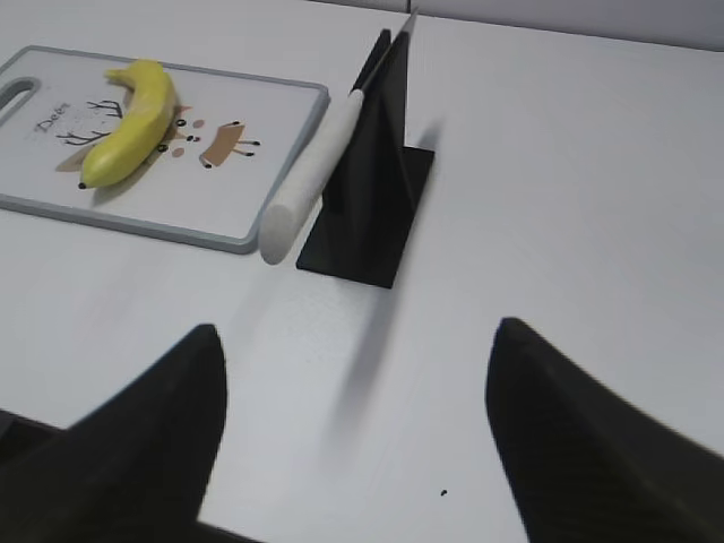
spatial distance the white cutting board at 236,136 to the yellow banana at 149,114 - 77 mm
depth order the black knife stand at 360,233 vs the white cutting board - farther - the white cutting board
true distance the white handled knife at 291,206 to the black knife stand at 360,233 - 145 mm
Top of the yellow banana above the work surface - 37 mm
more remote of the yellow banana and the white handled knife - the yellow banana
